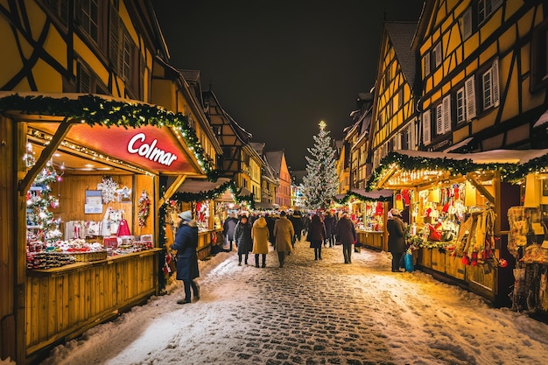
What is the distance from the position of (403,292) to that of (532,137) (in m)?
4.73

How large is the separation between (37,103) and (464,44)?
1293cm

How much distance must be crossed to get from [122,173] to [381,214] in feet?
47.8

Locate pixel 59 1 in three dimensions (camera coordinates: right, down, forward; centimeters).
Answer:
(-388, -328, 726)

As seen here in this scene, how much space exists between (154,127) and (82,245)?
315 centimetres

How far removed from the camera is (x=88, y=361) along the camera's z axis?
5.28 m

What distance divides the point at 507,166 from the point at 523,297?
2547 mm

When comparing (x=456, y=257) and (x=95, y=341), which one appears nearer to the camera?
(x=95, y=341)

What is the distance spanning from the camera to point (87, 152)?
718 centimetres

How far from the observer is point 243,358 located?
531 centimetres

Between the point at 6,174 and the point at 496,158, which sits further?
the point at 496,158

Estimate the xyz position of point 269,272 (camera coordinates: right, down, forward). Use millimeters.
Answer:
(-156, 2929, 13016)

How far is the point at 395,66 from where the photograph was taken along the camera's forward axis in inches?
823

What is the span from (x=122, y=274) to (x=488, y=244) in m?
7.52

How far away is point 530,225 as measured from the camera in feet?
25.4

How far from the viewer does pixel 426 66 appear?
16422 millimetres

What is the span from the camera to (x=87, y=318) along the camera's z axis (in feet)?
21.1

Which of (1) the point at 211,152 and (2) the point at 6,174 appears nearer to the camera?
(2) the point at 6,174

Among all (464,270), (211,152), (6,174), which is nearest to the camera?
(6,174)

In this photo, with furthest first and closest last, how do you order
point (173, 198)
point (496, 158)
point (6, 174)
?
point (173, 198), point (496, 158), point (6, 174)

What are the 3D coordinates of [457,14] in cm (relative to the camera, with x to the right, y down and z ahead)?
(624, -571, 1362)

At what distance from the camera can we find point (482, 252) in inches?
337

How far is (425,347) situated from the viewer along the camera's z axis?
579 cm
